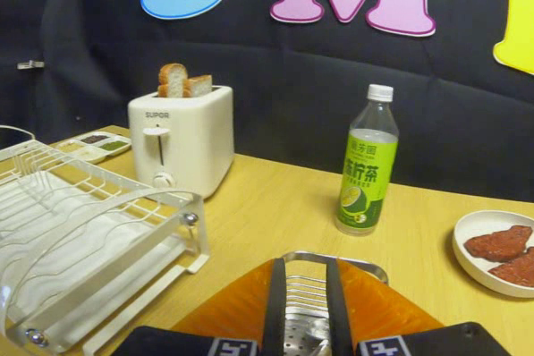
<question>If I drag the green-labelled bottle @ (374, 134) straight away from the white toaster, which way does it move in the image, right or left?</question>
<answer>right</answer>
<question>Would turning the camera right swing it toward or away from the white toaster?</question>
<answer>away from</answer>
